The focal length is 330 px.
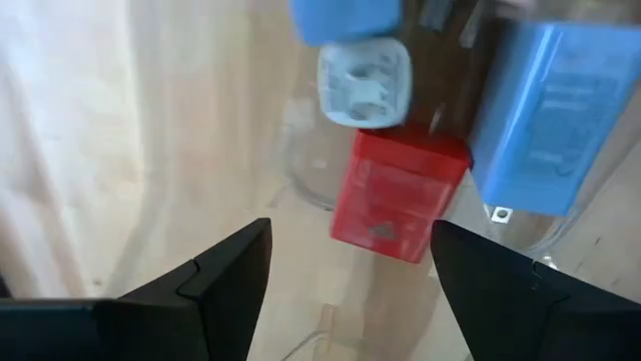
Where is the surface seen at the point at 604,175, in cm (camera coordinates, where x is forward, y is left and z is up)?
(14.8, -12.9, 0.4)

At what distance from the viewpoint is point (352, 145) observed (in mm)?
171

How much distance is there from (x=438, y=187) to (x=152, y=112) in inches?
6.65

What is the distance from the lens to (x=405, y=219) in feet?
0.470

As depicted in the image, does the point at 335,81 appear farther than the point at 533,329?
Yes

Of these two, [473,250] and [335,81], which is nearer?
[473,250]

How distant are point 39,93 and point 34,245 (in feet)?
0.497

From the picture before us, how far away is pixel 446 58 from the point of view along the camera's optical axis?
0.137 m

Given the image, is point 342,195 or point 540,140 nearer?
point 540,140

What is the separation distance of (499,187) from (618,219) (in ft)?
0.316

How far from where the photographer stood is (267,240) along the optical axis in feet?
0.339

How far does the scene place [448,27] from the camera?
13.2cm

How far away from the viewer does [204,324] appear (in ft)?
0.200

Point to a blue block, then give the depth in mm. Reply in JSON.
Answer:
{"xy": [556, 119], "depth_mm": 94}

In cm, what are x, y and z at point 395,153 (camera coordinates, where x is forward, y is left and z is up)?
(12.9, -2.9, 1.2)

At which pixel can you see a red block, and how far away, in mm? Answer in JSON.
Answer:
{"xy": [395, 196], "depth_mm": 139}

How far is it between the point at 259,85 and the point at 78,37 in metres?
0.114

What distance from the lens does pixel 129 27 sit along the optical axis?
17.4 cm

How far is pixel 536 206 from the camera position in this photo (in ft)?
0.350
